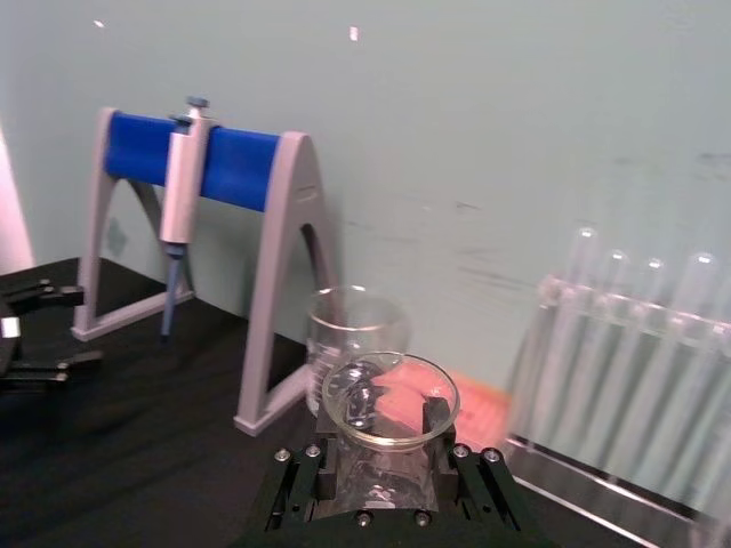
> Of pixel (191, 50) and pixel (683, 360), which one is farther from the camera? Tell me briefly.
Farther: pixel (191, 50)
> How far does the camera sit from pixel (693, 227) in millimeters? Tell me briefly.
About 319 mm.
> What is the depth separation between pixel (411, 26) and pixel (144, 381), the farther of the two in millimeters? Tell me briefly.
That's about 101 mm.
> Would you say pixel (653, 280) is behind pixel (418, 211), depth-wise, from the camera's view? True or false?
False.
